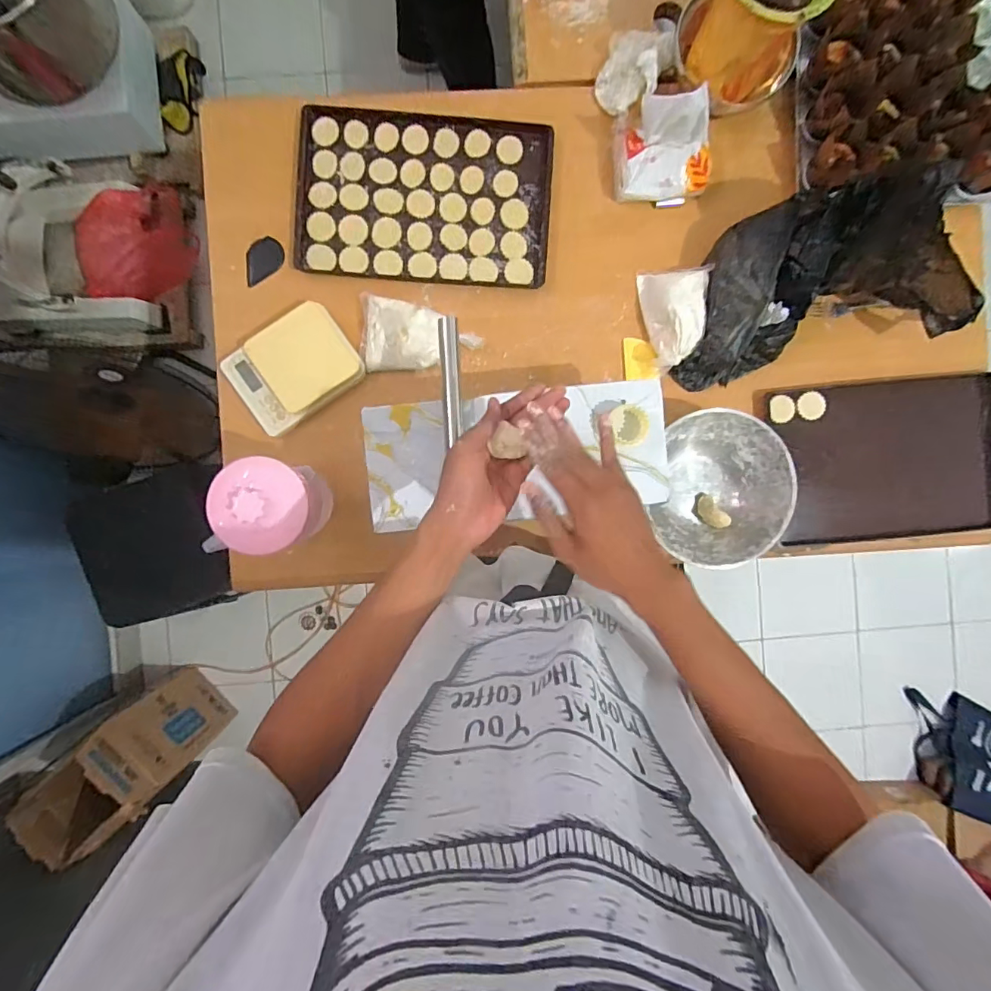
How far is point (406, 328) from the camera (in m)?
0.71
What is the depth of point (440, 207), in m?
0.72
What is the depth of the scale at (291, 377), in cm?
72.3
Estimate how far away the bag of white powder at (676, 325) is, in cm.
72.3
